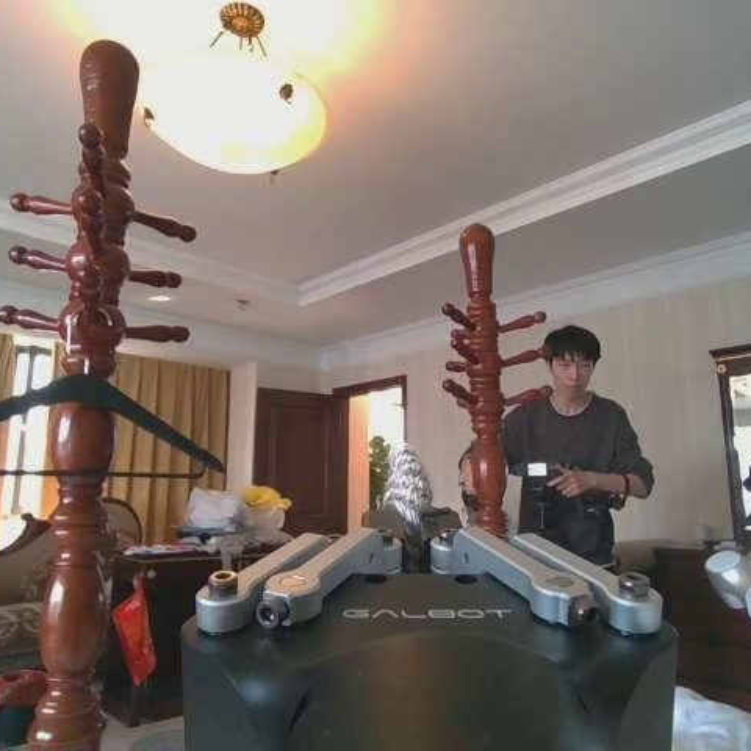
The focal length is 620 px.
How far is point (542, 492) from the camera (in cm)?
219.8
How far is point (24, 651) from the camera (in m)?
3.244
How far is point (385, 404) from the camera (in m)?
5.305
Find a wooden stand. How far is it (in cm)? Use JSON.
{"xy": [79, 471], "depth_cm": 81.3}
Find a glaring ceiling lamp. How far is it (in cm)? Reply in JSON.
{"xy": [235, 102], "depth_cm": 176.6}
